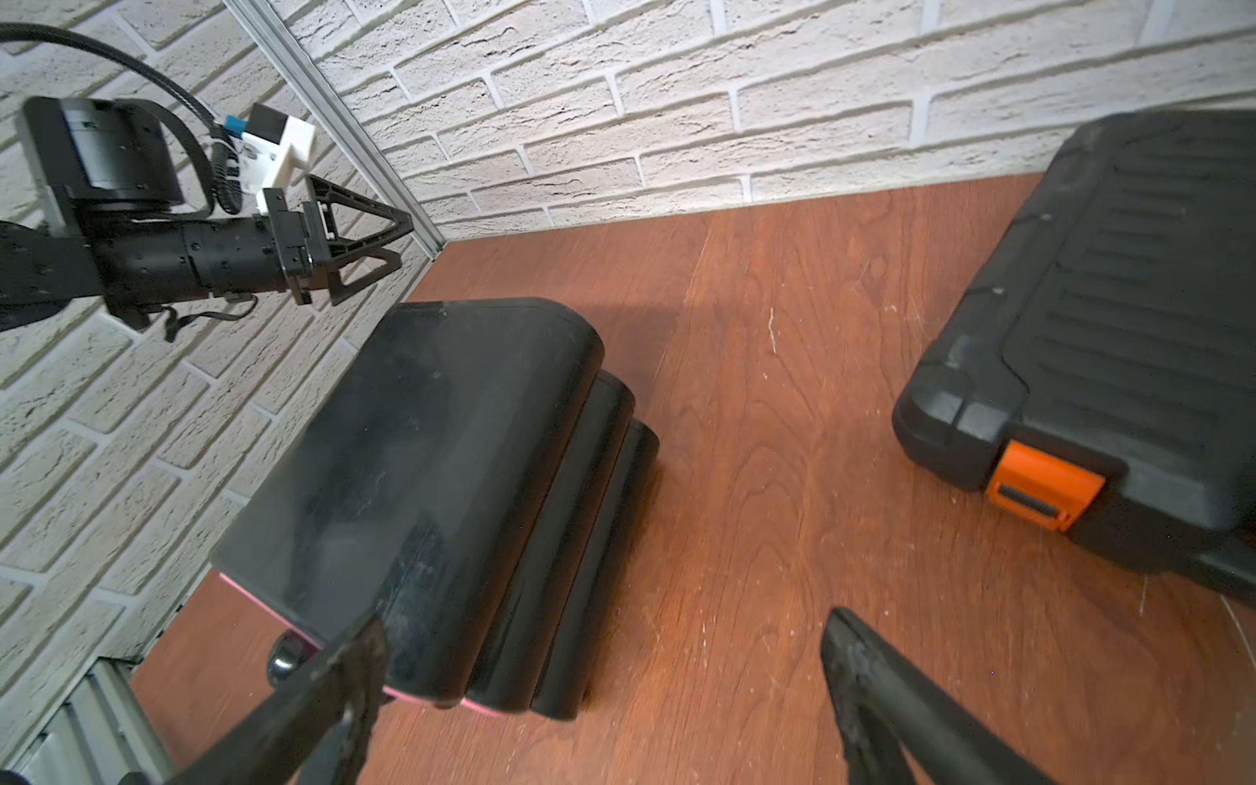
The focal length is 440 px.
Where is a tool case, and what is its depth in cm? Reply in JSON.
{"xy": [1079, 396], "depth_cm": 21.9}
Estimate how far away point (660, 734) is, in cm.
27.3
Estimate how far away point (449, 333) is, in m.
0.280
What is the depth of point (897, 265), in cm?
39.8
